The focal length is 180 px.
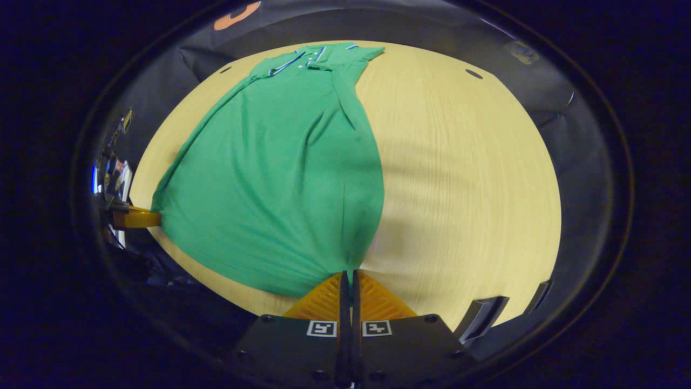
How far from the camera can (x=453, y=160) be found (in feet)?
0.532

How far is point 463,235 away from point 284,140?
0.223 meters

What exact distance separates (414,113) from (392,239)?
0.175 meters

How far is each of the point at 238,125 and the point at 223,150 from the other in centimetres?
4.9

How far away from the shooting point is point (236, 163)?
174mm

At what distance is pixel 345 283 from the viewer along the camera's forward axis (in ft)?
0.387

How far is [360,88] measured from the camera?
8.16 inches

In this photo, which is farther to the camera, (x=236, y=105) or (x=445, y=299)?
(x=236, y=105)

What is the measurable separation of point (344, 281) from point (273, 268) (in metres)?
0.071

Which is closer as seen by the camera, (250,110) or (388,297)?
(388,297)

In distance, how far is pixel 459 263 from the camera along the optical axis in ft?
0.428

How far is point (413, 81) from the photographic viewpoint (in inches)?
8.33

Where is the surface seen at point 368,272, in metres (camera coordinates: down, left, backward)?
(0.073, -0.019, -0.138)

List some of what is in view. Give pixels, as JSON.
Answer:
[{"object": "striped collar", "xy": [320, 53]}]

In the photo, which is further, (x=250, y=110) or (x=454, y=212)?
(x=250, y=110)

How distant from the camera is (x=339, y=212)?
0.499 feet

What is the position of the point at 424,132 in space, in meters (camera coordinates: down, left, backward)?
(-0.089, -0.091, -0.175)

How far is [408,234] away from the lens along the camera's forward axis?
0.144 metres
